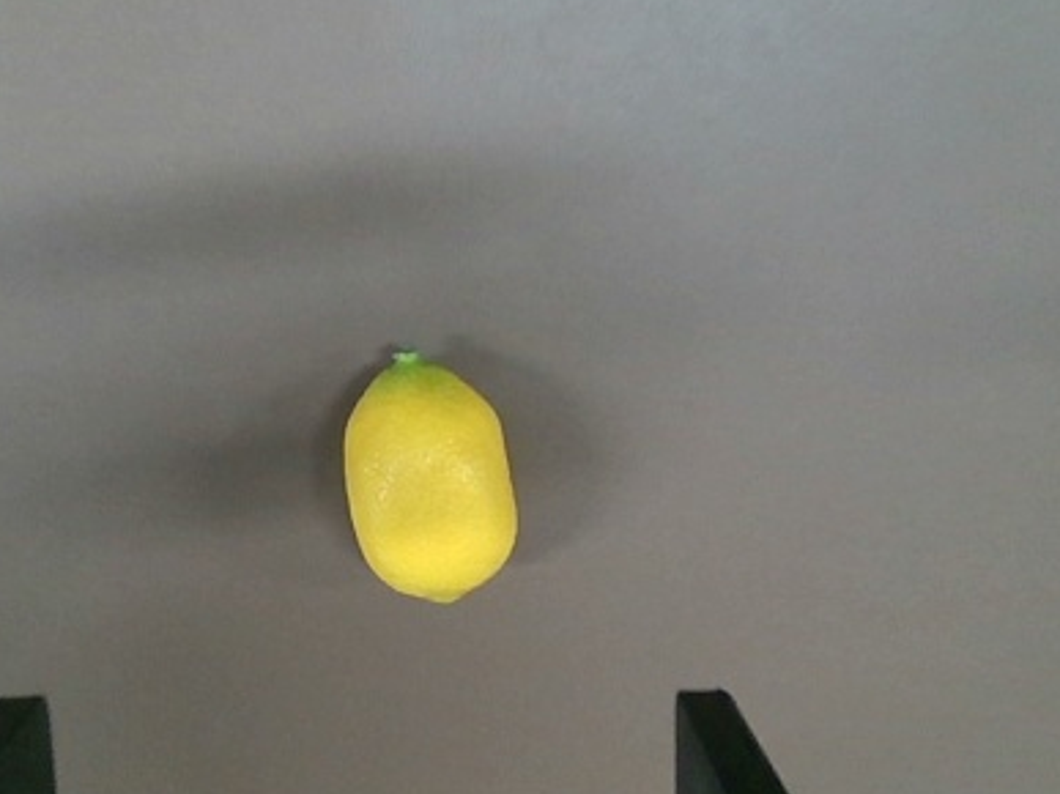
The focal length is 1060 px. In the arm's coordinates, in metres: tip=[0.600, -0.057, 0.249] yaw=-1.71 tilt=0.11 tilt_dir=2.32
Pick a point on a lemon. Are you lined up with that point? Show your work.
Lemon: pixel (431, 480)
Where the gripper would land: (447, 345)
Offset right in the image: about -0.002 m
Offset up in the image: about -0.035 m
Image right, in the arm's axes = (cos(yaw), sin(yaw)) = (cos(-1.71), sin(-1.71)) = (-0.139, -0.990)
Image up, in the arm's axes = (-sin(yaw), cos(yaw)) = (0.990, -0.139)
Move = offset right * image right + offset up * image up = -0.002 * (-0.139, -0.990) + (-0.035) * (0.990, -0.139) = (-0.034, 0.007) m
Target = tip + move = (0.600, -0.057) + (-0.034, 0.007) = (0.566, -0.050) m
Length of the move = sqrt((-0.034)^2 + 0.007^2) = 0.035 m
Lined up (within 0.02 m)? 0.035 >= 0.02, so no
